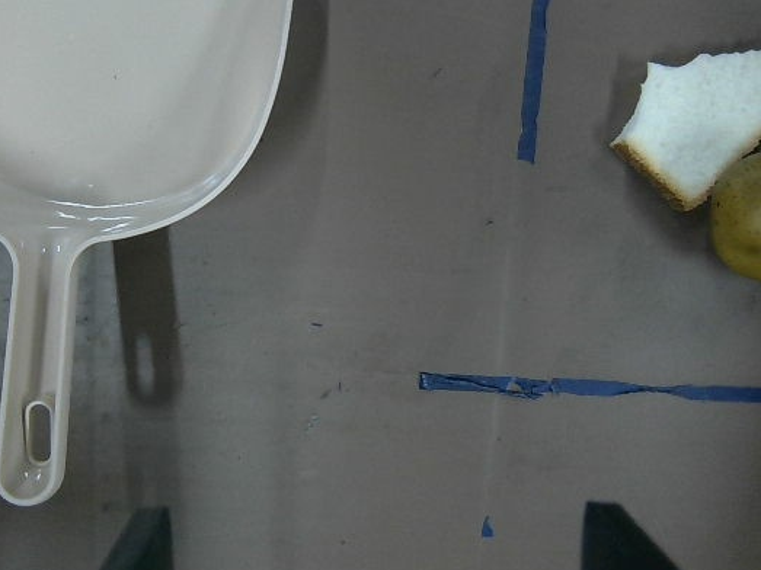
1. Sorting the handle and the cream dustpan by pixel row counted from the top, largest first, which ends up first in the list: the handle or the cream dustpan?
The handle.
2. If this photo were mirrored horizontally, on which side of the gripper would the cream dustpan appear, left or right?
Right.
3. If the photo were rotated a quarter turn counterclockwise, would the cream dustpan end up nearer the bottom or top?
Bottom.
